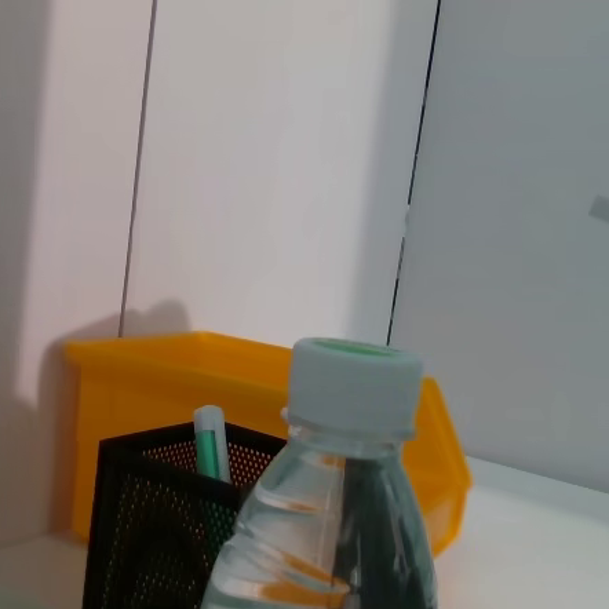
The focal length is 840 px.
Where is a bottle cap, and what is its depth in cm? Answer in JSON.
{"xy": [350, 386], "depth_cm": 17.8}
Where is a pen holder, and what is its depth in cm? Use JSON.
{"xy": [163, 517], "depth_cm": 32.6}
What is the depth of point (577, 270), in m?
0.83
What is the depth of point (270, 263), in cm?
68.9
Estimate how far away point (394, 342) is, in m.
0.92
